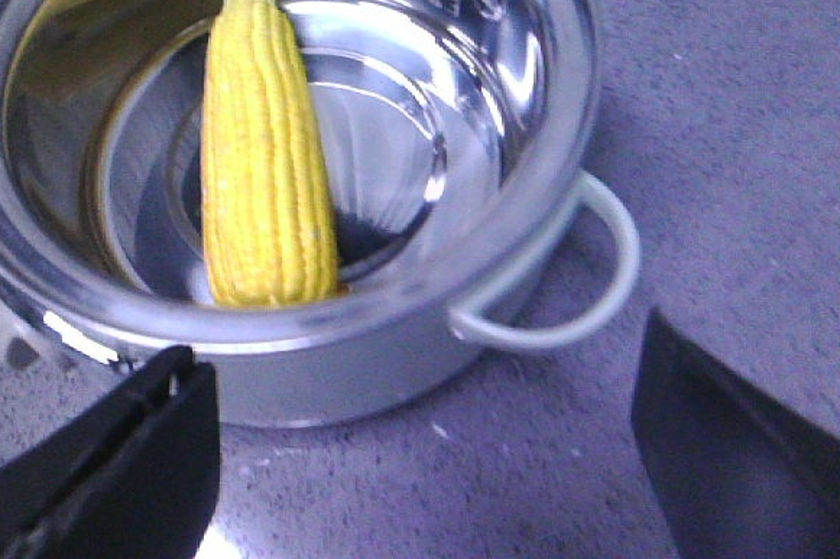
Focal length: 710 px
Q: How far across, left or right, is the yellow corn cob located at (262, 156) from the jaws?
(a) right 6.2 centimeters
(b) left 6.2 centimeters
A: b
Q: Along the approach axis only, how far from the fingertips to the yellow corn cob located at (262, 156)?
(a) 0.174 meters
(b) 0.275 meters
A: a
